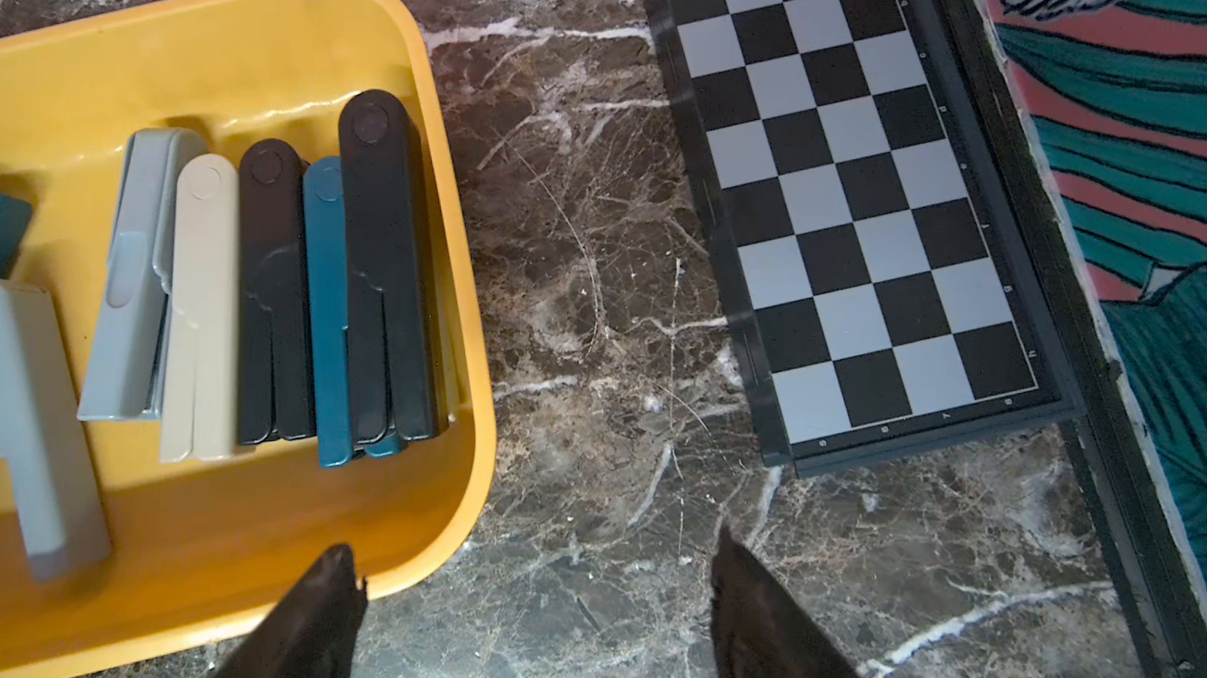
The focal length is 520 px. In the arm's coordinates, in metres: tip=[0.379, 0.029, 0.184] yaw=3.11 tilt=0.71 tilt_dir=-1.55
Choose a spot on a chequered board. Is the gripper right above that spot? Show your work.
Chequered board: pixel (895, 334)
Going straight down, the gripper lands at: (546, 470)
Gap right in the image ≈ 0.156 m
Gap up in the image ≈ 0.060 m
Image right, in the arm's axes = (cos(yaw), sin(yaw)) = (cos(3.11), sin(3.11)) = (-1.000, 0.032)
Image up, in the arm's axes = (-sin(yaw), cos(yaw)) = (-0.032, -1.000)
Move = gap right × image right + gap up × image up = 0.156 × (-1.000, 0.032) + 0.060 × (-0.032, -1.000) = (-0.158, -0.055) m
Target = tip + move = (0.379, 0.029) + (-0.158, -0.055) = (0.221, -0.026) m
Distance to move = √((-0.158)² + (-0.055)²) = 0.167 m
Lined up (within 0.02 m)? 0.167 ≥ 0.02, so no
